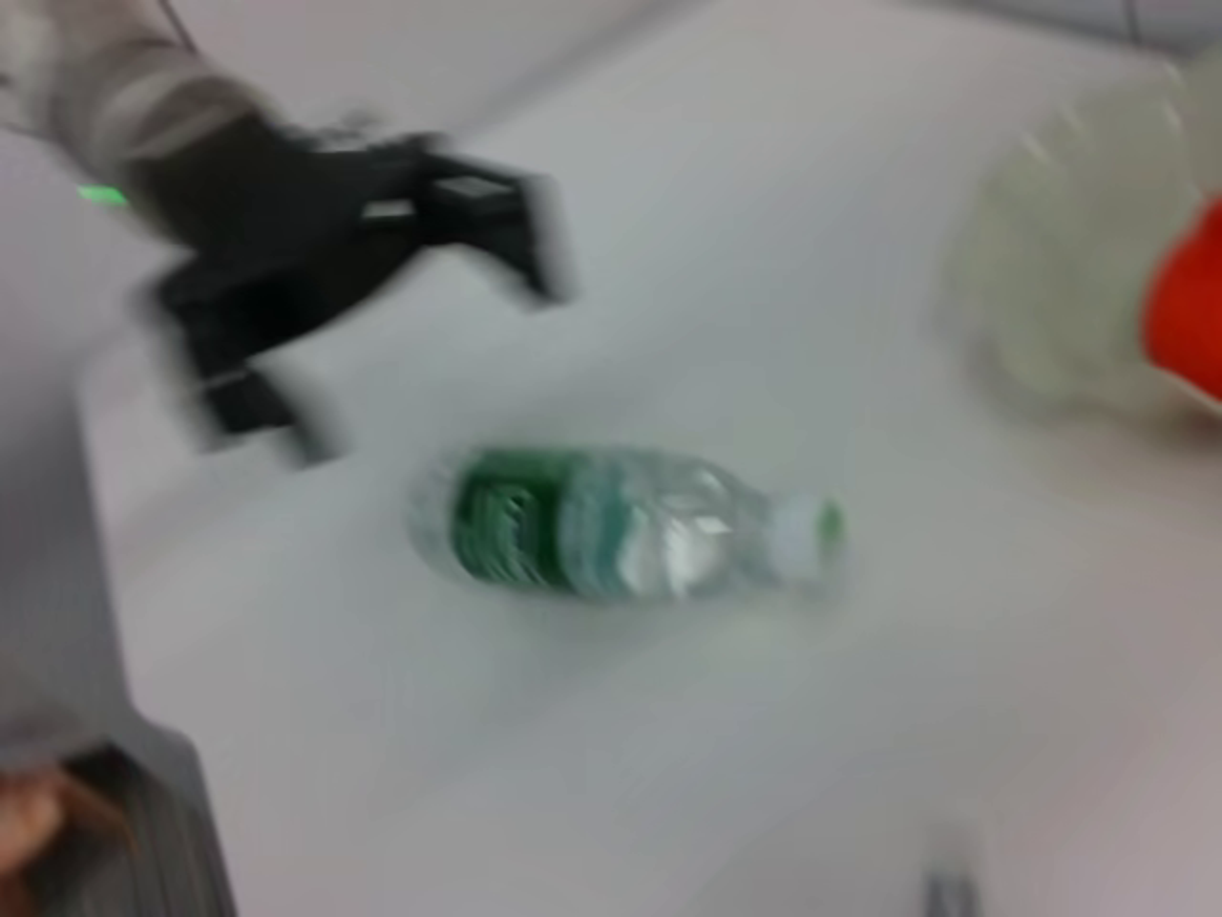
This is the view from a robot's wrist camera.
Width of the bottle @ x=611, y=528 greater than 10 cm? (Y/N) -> N
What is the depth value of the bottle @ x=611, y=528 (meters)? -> It's 0.428 m away.
